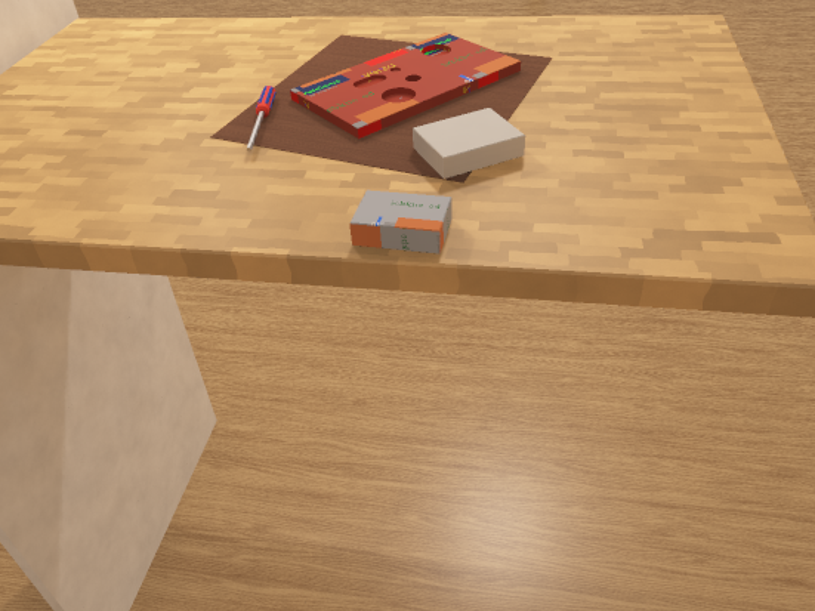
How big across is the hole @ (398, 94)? approximately 3.5 cm
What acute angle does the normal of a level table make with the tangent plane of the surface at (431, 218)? approximately 90 degrees
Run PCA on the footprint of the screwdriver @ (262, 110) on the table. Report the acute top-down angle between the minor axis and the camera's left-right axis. approximately 3 degrees
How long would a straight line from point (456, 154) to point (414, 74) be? approximately 19.5 cm
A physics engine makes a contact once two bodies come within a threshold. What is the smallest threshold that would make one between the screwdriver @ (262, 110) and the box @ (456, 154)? approximately 15.0 cm
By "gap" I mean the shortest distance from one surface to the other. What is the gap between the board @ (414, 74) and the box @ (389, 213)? approximately 12.7 cm
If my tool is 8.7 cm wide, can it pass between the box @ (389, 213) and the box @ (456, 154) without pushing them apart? no
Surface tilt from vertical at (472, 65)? approximately 90 degrees
